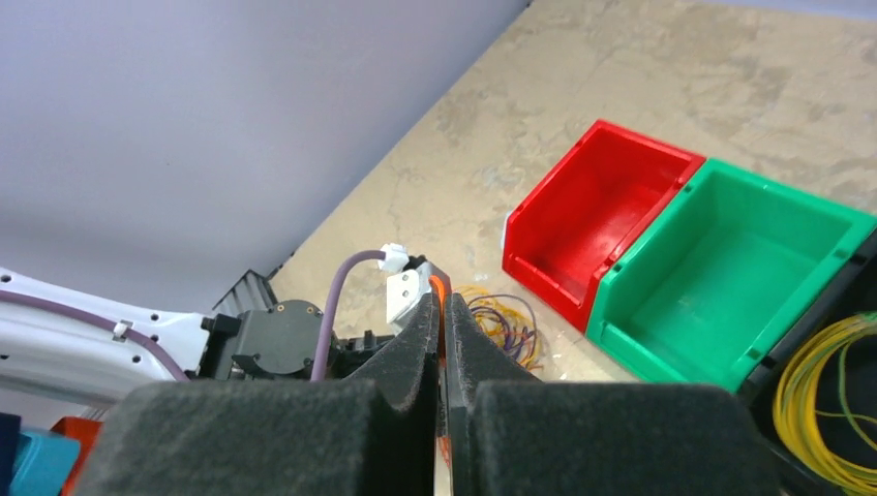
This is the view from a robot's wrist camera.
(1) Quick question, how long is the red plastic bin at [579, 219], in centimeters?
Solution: 18.1 centimeters or so.
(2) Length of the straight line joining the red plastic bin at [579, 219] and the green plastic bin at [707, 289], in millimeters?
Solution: Best guess: 151 millimeters.
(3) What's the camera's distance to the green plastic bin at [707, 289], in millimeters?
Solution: It's about 399 millimeters away.
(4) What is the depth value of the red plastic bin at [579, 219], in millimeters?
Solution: It's 501 millimeters away.
